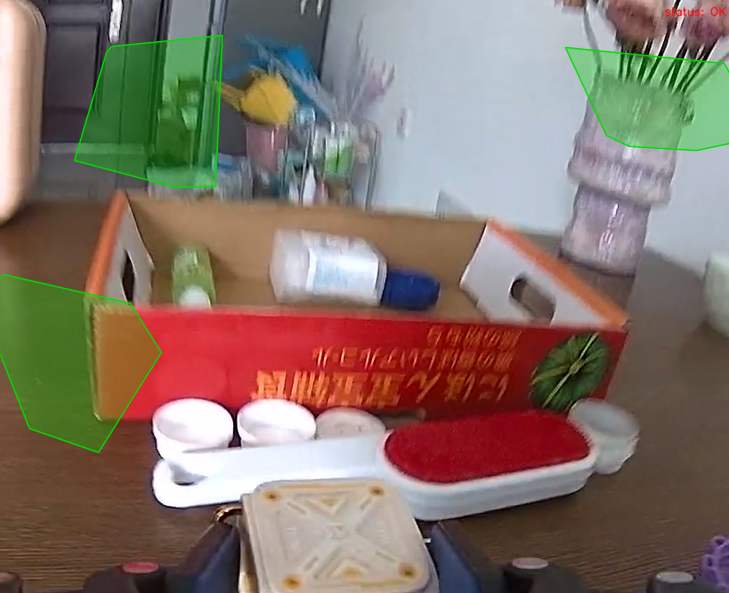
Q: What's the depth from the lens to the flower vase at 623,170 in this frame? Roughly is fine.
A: About 733 millimetres
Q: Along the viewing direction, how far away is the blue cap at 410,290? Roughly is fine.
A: About 535 millimetres
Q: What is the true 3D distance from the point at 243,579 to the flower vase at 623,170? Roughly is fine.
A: About 724 millimetres
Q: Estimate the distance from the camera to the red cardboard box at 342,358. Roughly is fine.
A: About 355 millimetres
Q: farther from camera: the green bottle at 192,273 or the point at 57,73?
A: The point at 57,73
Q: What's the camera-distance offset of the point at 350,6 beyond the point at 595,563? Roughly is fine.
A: About 2391 millimetres
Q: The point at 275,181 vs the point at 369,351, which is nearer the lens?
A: The point at 369,351
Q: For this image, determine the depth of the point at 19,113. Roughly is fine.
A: About 551 millimetres
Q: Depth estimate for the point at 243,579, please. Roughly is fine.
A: About 122 millimetres
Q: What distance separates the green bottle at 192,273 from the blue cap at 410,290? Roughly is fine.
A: About 173 millimetres
